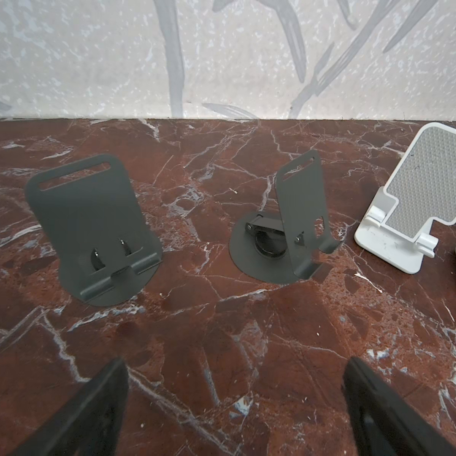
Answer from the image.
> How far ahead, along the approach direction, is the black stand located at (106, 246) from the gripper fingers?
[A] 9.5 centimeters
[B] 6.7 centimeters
A
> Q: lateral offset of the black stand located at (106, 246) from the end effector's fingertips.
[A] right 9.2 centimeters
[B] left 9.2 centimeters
B
